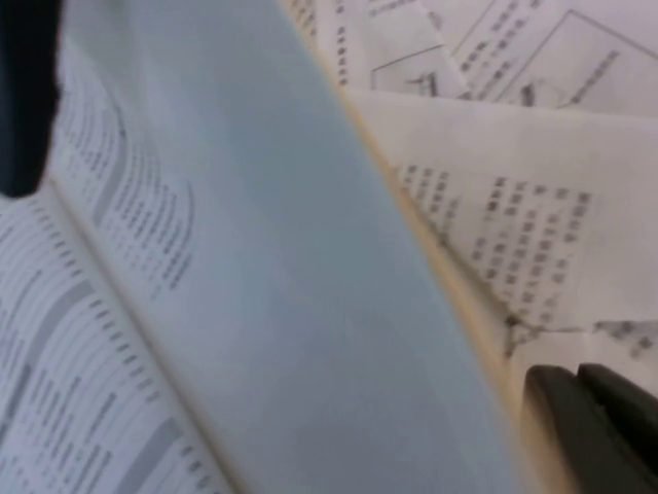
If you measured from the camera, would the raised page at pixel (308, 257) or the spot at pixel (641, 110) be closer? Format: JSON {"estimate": "spot at pixel (641, 110)"}
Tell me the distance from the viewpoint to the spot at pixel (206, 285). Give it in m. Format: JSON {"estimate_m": 0.210}
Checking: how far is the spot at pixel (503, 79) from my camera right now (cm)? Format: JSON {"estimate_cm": 16.6}
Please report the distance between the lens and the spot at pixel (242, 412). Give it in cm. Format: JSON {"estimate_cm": 19.2}
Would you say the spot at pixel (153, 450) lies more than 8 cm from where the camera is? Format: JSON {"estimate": true}
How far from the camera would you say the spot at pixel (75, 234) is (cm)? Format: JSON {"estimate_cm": 24.5}
